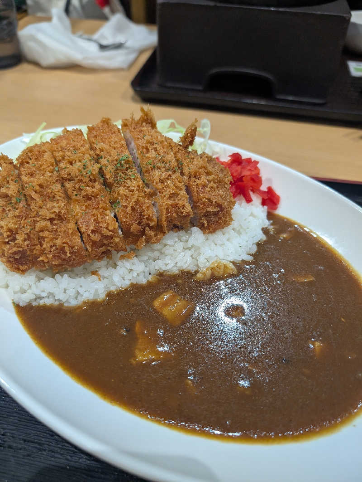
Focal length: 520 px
<question>Which one is less deep in the scene, the crumpled white tissue at (83, 51) or the potato chunk in curry at (173, 307)?</question>
<answer>the potato chunk in curry</answer>
<question>need width of the potato chunk in curry at (173, 307)</question>
<answer>about 2.3 cm</answer>
<question>Does the sliced cutlet piece at (124, 184) measure wider than 1 cm across? (yes/no)</question>
<answer>yes</answer>
<question>I'm curious how long the crumpled white tissue at (83, 51) is.</question>
<answer>about 14.5 cm</answer>
